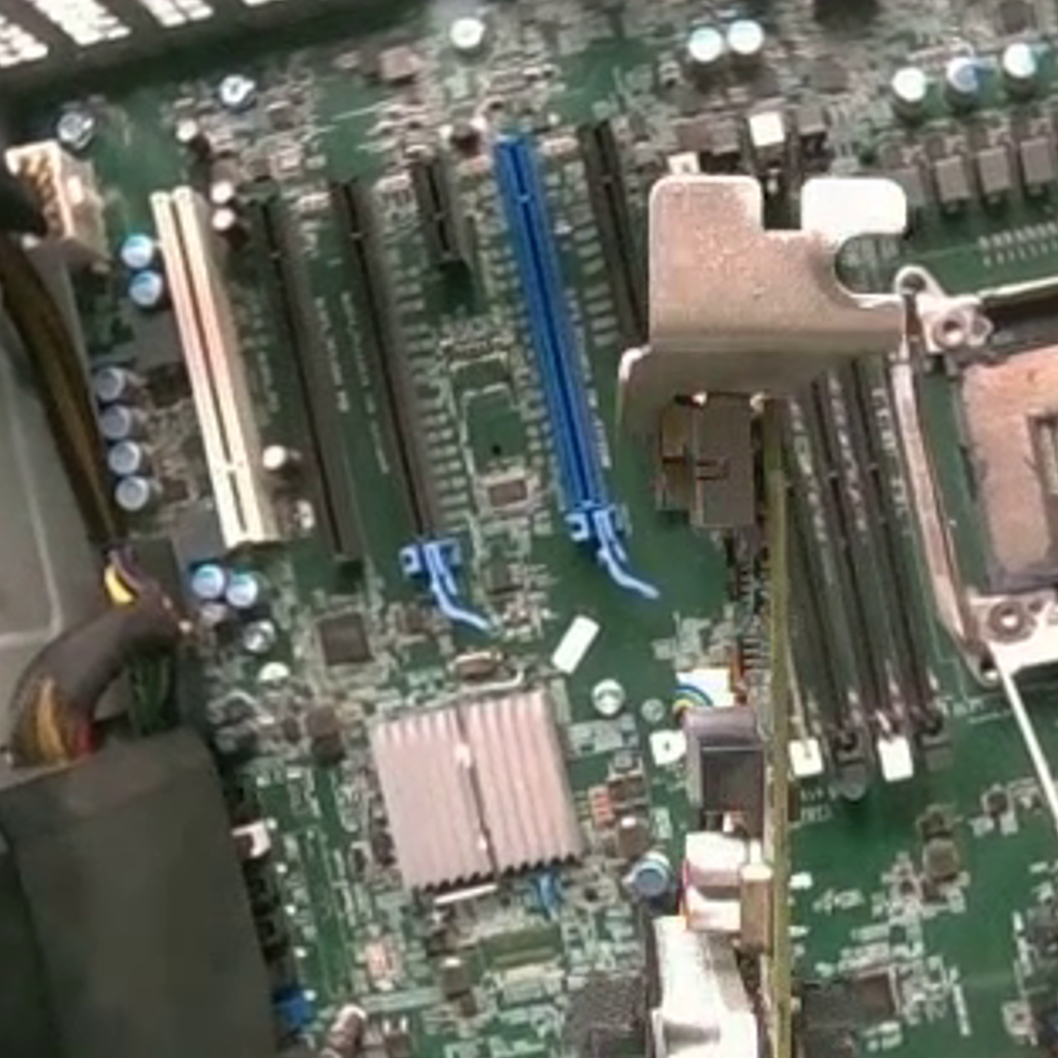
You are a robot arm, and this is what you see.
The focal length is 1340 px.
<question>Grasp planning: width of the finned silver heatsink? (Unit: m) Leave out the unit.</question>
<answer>0.044</answer>
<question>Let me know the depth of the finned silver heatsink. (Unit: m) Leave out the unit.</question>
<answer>0.326</answer>
